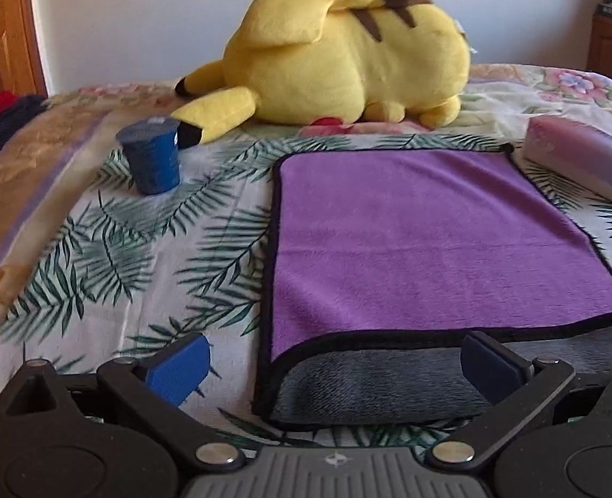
- How far is the bedspread at (129,258) located from the towel at (436,242) in centimetres?
= 25
- i need the depth for the bedspread at (129,258)
I need it in centimetres.
= 31
- Give the depth of the towel at (436,242) relative to the camera. I need it in centimetres.
= 31
- The point at (42,271) or the point at (386,138): which one is farther away from the camera?
= point at (386,138)
- Along the viewing direction, how far away is the point at (245,221) in centimetres?
= 35
- Estimate the camera's range to the point at (11,293). I need it in centimetres.
= 30
